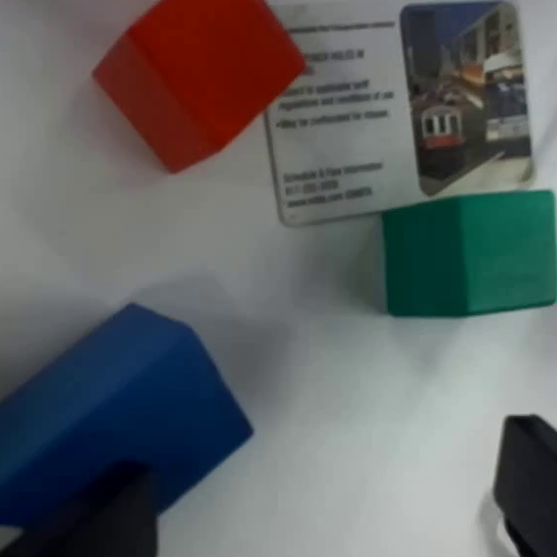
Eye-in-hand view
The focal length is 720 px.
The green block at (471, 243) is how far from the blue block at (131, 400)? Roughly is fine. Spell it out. ninety millimetres
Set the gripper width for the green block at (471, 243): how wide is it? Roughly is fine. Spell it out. twenty-eight millimetres
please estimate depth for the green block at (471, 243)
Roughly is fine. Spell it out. one hundred sixty-eight millimetres
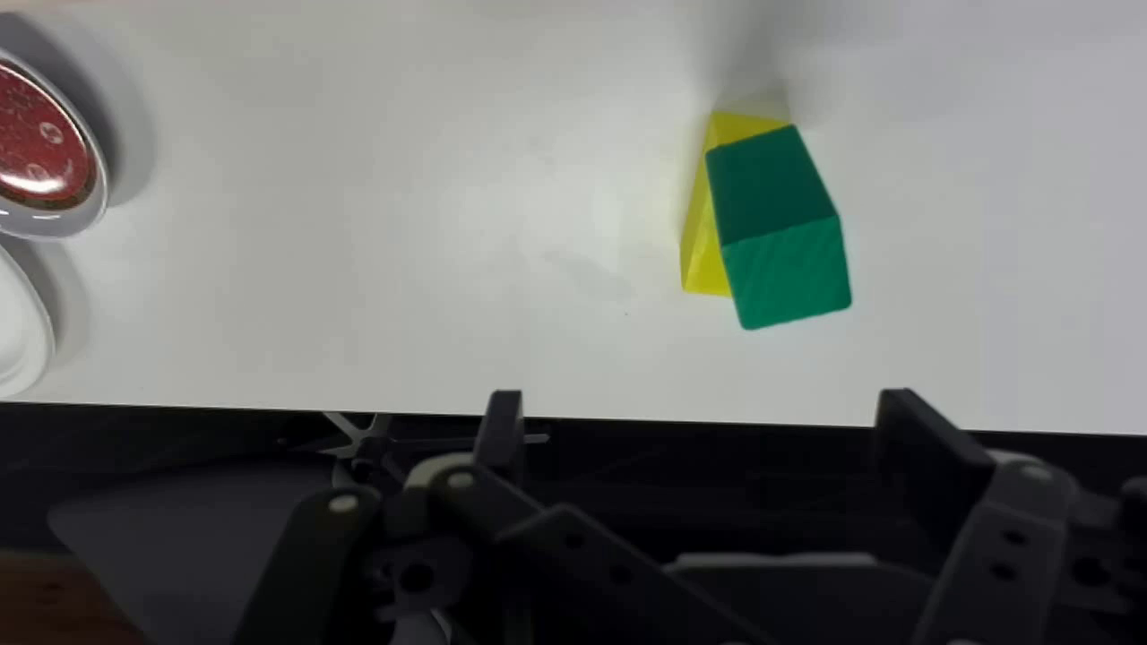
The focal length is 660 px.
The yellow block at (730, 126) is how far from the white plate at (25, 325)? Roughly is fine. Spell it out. three hundred forty-three millimetres
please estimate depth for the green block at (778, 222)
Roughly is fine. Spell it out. one hundred sixty-six millimetres
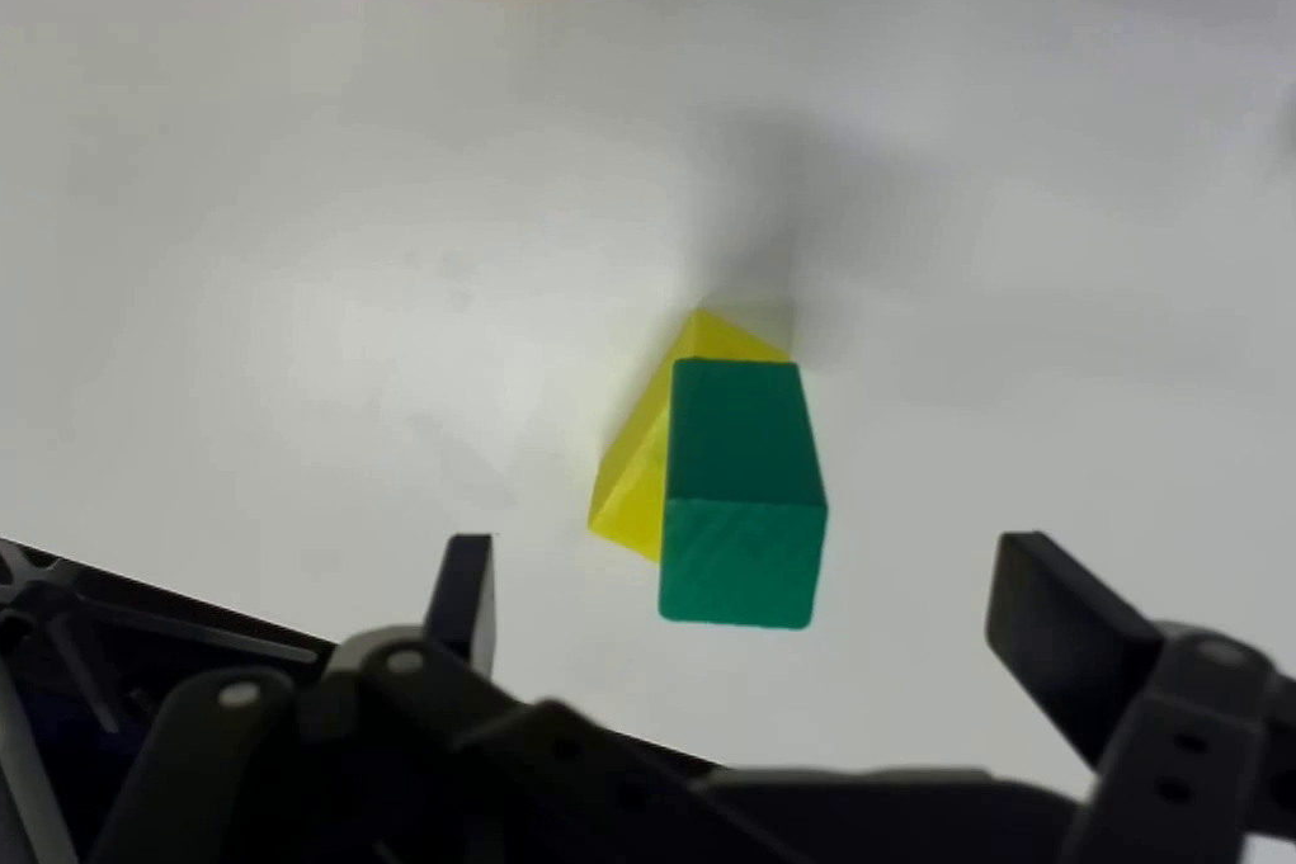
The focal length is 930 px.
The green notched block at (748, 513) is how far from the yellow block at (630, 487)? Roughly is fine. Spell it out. seventy-three millimetres
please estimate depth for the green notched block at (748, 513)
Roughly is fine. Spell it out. one hundred sixty-nine millimetres
